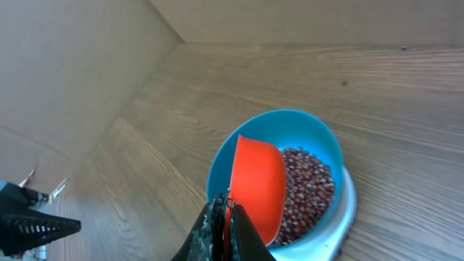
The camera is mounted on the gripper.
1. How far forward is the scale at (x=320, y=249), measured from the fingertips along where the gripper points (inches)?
Approx. 4.5 inches
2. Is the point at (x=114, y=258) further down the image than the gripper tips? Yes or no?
Yes
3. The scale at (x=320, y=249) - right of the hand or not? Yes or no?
Yes
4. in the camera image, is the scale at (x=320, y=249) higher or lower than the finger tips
Lower
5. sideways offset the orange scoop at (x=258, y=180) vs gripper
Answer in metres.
0.013 metres to the right
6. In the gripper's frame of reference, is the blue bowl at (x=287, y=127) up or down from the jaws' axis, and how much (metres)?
0.058 metres down
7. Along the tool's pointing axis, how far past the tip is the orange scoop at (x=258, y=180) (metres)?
Approx. 0.019 metres
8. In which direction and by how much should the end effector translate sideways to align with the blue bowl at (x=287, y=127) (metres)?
0.075 metres to the right
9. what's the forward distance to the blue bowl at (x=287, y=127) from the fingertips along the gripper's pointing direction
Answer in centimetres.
Approx. 21.6 centimetres
